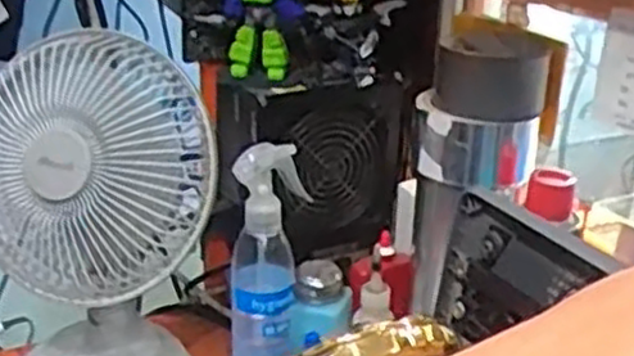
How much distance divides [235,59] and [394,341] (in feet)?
2.028

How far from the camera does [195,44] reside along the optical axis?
2.556 feet

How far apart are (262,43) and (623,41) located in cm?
29.3

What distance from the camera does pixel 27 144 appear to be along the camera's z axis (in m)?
0.671

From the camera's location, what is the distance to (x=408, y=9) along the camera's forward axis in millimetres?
766

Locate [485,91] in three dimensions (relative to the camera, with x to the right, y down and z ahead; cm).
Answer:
(12.5, -6.4, 66.3)

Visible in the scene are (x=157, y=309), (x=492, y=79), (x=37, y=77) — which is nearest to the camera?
(x=492, y=79)

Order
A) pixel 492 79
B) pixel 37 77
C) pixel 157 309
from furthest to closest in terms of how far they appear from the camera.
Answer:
pixel 157 309 → pixel 37 77 → pixel 492 79

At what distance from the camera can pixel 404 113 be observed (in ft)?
2.626

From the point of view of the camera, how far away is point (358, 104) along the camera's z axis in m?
0.787

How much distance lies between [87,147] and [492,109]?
29.9 centimetres

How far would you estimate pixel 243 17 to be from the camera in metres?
0.748

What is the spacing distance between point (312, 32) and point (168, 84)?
15.3cm

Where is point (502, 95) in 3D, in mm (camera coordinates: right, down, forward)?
(136, -60, 658)

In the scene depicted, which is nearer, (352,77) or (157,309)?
(352,77)

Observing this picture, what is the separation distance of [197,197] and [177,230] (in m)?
0.029

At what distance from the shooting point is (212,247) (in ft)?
2.785

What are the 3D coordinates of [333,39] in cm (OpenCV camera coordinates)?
(1.4, -12.0, 77.8)

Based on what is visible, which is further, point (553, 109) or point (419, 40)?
point (419, 40)

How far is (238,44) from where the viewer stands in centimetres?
75.6

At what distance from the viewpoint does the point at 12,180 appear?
67.2 cm

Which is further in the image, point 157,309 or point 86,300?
point 157,309

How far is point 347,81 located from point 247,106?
0.089 meters
